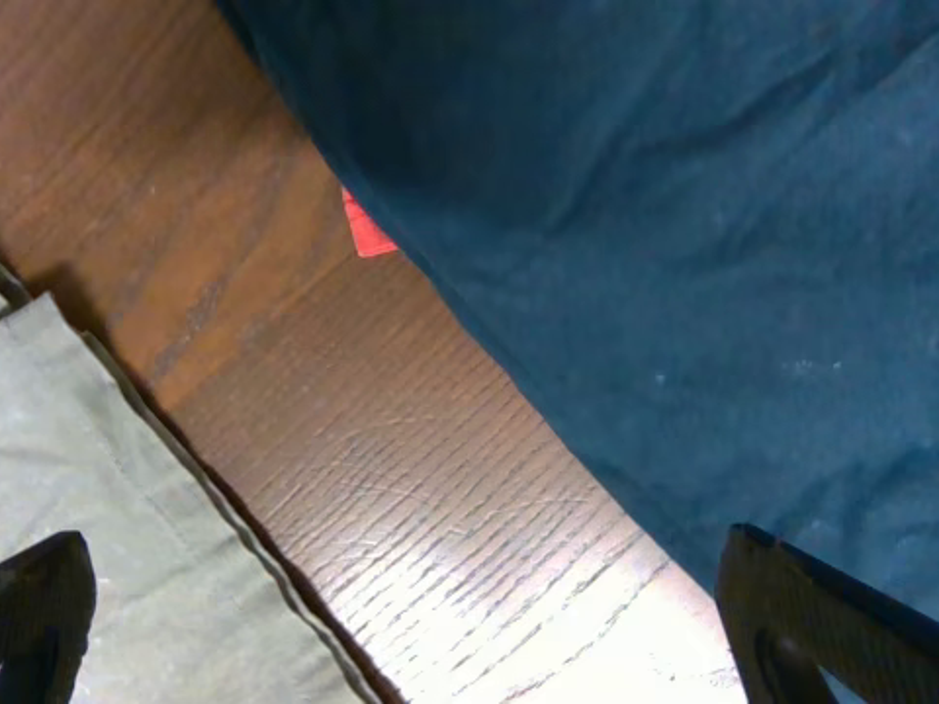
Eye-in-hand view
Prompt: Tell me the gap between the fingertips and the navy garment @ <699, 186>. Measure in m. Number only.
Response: 0.169

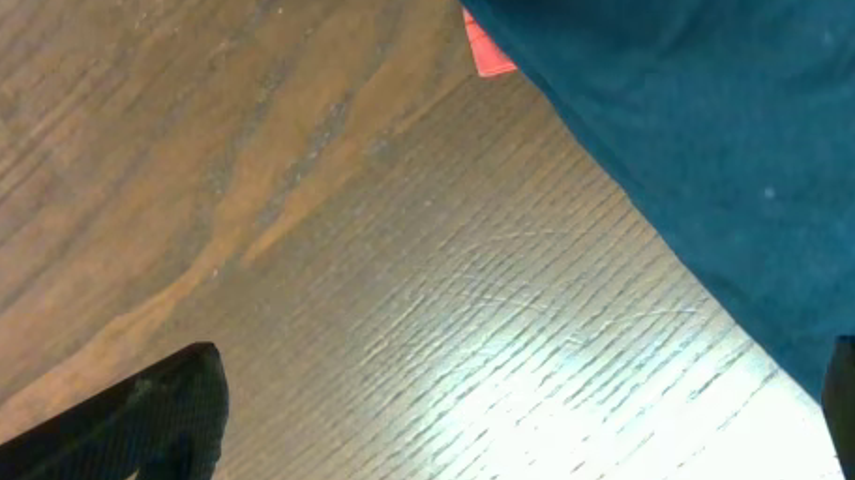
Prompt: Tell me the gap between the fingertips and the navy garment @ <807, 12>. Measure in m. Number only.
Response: 0.168

